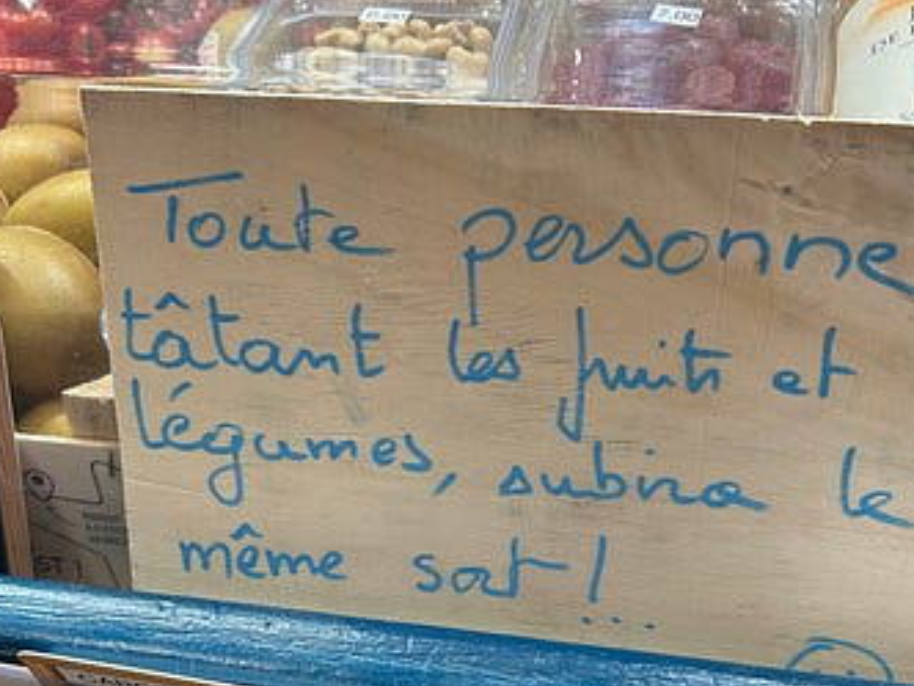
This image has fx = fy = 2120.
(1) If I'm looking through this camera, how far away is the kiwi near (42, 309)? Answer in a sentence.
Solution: It's about 72cm away.
